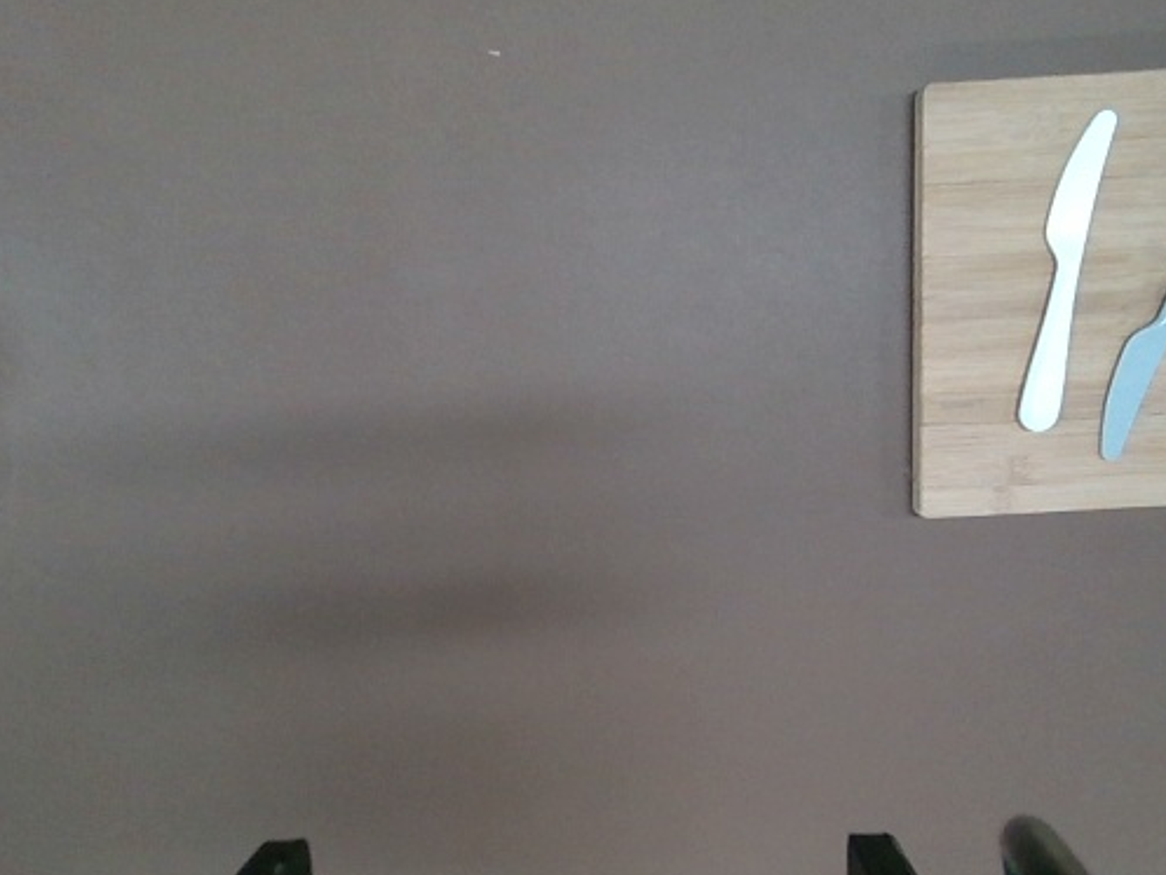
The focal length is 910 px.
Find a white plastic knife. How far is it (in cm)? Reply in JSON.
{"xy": [1068, 221], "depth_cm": 49.3}
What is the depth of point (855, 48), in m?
0.49
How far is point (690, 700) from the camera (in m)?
0.57
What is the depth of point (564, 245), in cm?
51.0
